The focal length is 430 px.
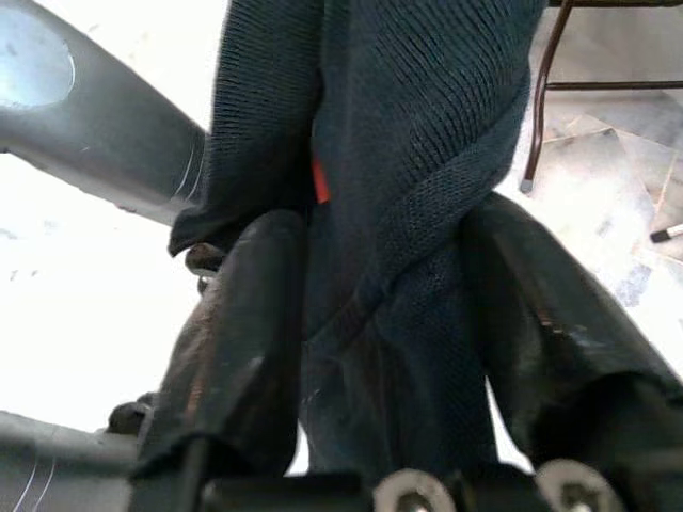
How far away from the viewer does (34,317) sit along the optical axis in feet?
2.671

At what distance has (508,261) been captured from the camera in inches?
2.65

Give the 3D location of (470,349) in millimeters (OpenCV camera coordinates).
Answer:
(23, 18, 77)

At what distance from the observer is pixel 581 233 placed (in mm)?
924

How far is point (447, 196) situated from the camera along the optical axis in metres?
0.075

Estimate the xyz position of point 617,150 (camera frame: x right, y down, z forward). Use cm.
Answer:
(65.3, -23.4, 100.4)

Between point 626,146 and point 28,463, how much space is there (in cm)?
121.2

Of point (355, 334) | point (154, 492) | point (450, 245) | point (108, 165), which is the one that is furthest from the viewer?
point (108, 165)

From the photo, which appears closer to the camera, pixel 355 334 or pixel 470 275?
pixel 470 275

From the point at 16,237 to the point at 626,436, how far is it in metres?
1.067

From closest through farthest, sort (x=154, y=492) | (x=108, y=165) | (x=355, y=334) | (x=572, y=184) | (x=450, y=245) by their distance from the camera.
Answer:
(x=154, y=492)
(x=450, y=245)
(x=355, y=334)
(x=108, y=165)
(x=572, y=184)

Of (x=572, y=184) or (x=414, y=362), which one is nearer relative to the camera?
(x=414, y=362)

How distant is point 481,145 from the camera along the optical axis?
7.4 cm

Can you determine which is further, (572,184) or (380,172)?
(572,184)

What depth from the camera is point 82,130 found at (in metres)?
0.220

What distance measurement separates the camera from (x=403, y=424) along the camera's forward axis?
0.088m

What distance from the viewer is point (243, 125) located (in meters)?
0.108

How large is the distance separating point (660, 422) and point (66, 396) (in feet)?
3.039

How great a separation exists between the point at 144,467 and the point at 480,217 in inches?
2.67

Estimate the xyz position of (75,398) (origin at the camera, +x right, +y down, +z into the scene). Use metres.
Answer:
(-0.485, 0.270, 0.769)

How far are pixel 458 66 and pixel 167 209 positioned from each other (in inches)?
10.22

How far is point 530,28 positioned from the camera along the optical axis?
0.230 feet

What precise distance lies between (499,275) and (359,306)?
3.5cm
